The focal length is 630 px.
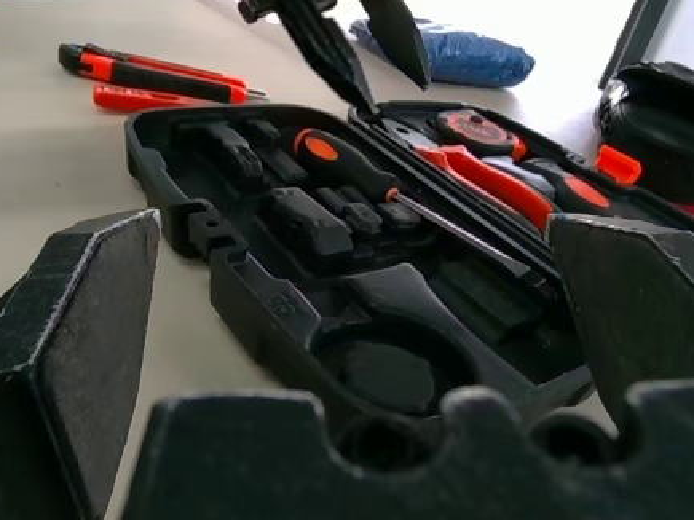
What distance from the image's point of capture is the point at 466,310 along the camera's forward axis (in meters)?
0.278

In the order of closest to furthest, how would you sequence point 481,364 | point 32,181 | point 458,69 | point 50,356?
point 50,356, point 481,364, point 32,181, point 458,69

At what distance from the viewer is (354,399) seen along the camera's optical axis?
0.193 meters

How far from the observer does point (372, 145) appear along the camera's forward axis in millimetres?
360

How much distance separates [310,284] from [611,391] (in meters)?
0.195

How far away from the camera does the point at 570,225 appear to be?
0.320 feet

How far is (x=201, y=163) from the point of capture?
0.333 m

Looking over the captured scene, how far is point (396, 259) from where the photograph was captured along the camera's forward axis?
298 mm

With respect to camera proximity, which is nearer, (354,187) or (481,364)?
(481,364)

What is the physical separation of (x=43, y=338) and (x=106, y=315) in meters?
0.014

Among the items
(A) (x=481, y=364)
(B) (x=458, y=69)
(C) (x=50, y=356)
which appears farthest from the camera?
(B) (x=458, y=69)

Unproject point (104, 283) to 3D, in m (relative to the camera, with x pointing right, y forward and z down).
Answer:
(-0.029, 0.075, 0.003)

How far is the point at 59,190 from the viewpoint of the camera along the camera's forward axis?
306 millimetres

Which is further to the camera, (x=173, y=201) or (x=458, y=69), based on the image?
(x=458, y=69)

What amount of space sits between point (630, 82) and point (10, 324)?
547mm

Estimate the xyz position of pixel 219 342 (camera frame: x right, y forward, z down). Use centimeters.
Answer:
(-5.0, 24.8, 3.2)

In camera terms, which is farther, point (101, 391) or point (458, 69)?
point (458, 69)

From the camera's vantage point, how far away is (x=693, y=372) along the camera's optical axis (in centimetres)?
6.8

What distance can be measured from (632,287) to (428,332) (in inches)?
6.25

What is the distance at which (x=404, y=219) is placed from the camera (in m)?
0.307

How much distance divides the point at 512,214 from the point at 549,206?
0.034 metres

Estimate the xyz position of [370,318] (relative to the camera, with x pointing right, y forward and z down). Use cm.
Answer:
(0.9, 24.0, 2.1)
